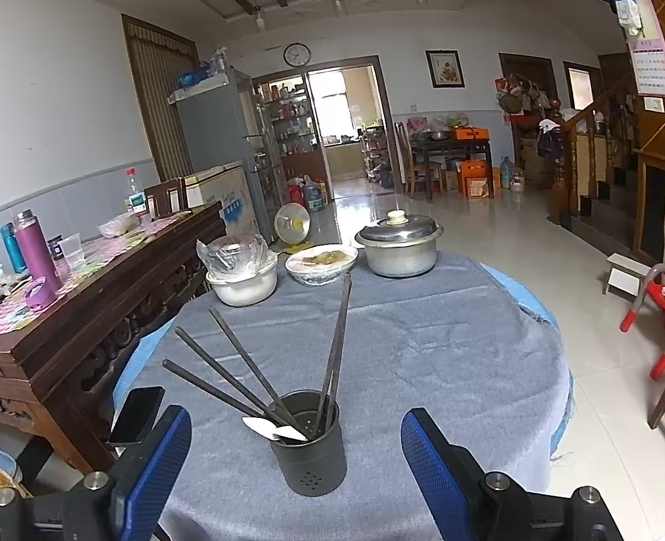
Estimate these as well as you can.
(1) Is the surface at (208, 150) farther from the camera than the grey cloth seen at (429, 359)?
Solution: Yes
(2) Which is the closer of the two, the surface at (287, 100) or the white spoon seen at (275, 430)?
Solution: white spoon seen at (275, 430)
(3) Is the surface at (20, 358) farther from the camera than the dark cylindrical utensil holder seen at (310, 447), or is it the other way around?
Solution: surface at (20, 358)
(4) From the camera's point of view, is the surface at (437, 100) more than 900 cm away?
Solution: No
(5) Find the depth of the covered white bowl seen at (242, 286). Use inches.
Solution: 30.8
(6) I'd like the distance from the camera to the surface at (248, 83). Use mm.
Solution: 3212
